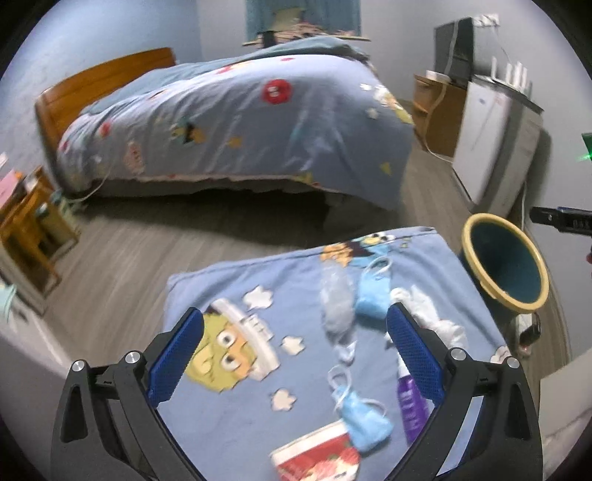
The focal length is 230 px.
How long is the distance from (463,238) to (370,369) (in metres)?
0.305

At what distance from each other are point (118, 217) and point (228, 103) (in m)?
0.886

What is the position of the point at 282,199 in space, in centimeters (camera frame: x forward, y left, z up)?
(88.6, 5.4, 17.4)

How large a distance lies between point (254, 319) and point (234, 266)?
0.339 feet

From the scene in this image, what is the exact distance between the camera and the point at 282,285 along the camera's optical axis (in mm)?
355

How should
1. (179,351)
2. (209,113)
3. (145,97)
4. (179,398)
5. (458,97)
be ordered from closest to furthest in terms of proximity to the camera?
(179,351) → (179,398) → (209,113) → (145,97) → (458,97)

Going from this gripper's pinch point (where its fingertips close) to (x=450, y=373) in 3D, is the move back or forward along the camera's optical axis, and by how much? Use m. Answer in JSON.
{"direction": "back", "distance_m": 0.075}

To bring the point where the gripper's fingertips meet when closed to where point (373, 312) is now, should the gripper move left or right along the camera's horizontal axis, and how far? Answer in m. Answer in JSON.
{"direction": "right", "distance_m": 0.104}

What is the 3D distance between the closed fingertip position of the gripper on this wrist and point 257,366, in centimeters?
19.5

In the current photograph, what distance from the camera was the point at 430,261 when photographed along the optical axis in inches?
13.90

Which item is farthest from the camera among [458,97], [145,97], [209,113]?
[458,97]

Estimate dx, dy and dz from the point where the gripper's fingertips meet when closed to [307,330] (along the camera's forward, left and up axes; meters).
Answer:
(0.173, -0.016, -0.087)

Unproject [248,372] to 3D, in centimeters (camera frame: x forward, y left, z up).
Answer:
(26.3, 6.3, -17.0)

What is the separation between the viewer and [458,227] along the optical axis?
747mm

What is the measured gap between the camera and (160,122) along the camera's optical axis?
23.84 inches

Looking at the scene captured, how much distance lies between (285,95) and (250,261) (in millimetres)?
425

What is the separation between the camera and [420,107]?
1.178 metres

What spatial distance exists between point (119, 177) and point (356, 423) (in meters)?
1.189

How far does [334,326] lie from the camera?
28.5cm

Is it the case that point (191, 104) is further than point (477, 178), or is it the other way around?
point (477, 178)

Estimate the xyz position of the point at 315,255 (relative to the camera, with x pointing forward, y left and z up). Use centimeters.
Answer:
(38.9, -3.3, -2.0)

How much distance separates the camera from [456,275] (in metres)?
0.329

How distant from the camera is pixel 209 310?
0.327 metres

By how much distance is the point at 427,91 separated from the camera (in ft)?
3.350

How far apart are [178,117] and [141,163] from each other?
0.285 m

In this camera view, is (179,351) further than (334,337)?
No

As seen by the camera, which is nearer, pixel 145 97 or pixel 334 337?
pixel 334 337
